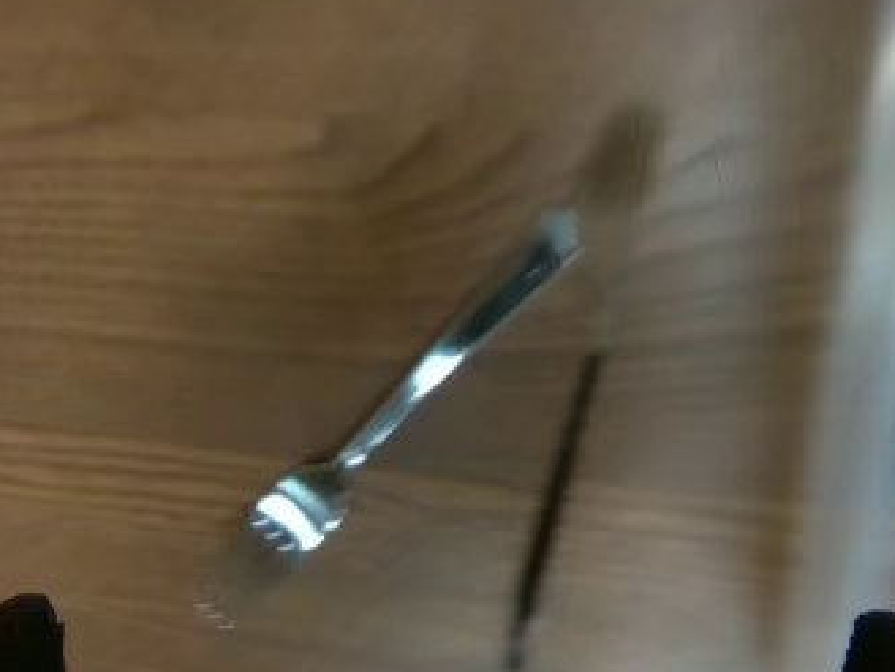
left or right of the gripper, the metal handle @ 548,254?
The side of the gripper that the metal handle @ 548,254 is on is the right.

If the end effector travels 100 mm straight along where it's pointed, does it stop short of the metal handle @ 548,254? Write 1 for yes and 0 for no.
1

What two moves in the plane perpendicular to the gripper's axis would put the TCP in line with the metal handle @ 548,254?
The alignment correction needed for the metal handle @ 548,254 in the end effector's frame is 31 mm to the right and 37 mm down.

